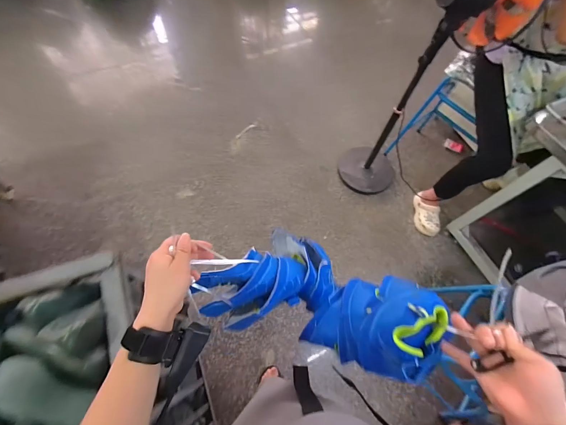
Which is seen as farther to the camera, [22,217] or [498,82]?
[22,217]

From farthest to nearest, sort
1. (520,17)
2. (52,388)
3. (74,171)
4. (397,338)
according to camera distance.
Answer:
(74,171)
(520,17)
(52,388)
(397,338)

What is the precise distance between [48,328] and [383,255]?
134.4 cm

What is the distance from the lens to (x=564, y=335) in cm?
62.6

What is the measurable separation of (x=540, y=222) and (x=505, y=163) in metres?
0.752

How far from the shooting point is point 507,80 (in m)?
1.033

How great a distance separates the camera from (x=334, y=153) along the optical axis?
1692mm

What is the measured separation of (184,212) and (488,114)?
1.471 m

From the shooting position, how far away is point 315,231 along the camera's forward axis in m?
1.472

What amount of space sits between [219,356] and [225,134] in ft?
5.437

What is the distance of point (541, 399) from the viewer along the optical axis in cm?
30.0

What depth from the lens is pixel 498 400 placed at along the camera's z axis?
319 mm

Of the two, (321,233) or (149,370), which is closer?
(149,370)

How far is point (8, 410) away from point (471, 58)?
1.761m

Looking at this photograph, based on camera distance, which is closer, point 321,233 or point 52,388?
point 52,388

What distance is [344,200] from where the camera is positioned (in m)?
1.581

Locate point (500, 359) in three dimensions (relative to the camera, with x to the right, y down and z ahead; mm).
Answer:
(273, 184, 344)

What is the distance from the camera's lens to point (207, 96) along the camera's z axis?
2190 millimetres

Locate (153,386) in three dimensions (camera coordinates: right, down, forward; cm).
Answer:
(-15.0, 20.2, 31.8)

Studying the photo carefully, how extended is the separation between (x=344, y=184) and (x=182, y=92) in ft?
4.615

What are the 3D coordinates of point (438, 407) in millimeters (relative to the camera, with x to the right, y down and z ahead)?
(657, 820, 1159)

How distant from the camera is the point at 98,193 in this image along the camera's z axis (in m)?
1.574

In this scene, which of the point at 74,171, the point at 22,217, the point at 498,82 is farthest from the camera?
the point at 74,171
